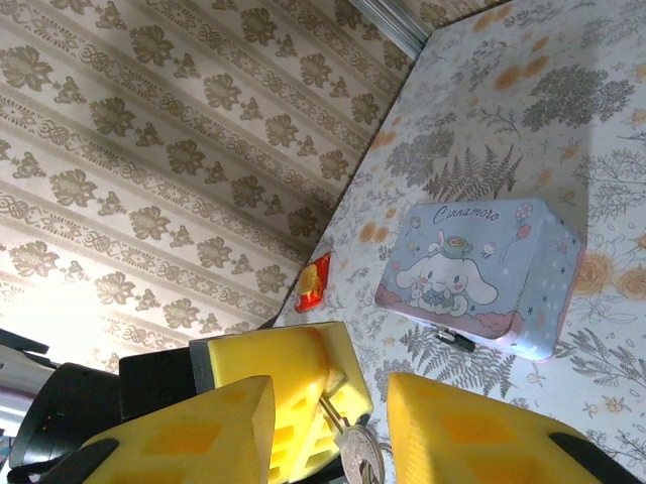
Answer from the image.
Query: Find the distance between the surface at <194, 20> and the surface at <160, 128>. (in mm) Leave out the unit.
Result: 200
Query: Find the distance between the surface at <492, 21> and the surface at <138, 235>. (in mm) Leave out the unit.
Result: 722
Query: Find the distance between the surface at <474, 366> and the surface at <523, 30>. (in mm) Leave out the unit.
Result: 484
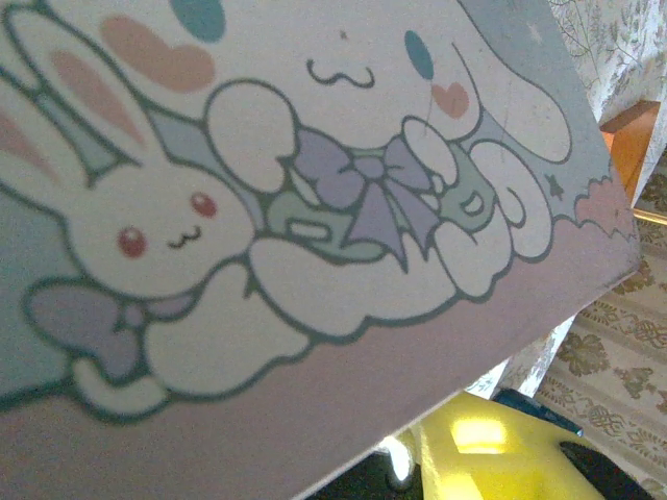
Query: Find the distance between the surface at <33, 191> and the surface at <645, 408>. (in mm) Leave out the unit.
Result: 722
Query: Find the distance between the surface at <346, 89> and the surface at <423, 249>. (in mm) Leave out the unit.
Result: 28
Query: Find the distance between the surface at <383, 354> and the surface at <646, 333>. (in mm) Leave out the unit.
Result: 691
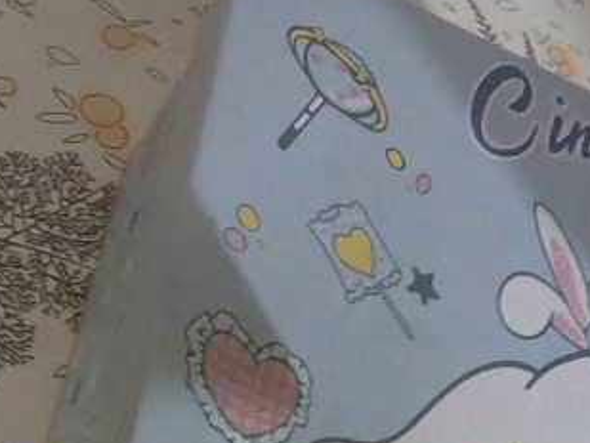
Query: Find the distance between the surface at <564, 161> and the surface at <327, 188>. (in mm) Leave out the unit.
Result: 53
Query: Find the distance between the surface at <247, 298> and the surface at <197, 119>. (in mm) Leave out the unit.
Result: 28
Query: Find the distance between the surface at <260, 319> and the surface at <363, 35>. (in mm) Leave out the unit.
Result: 57
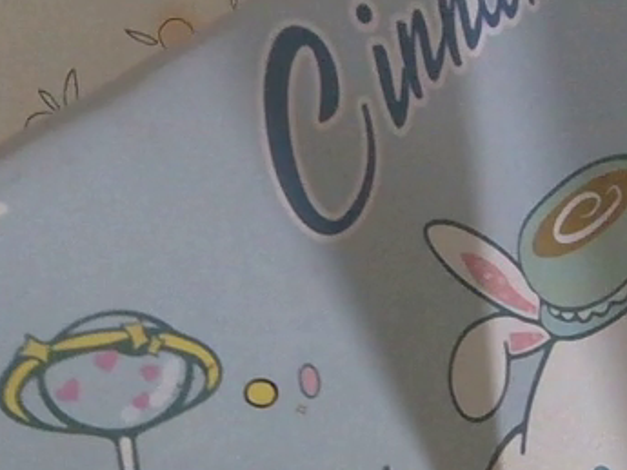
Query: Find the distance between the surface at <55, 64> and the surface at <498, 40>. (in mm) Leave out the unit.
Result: 88
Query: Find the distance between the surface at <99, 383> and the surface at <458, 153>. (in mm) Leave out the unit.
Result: 52
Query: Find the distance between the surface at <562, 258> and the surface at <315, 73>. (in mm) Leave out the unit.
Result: 44
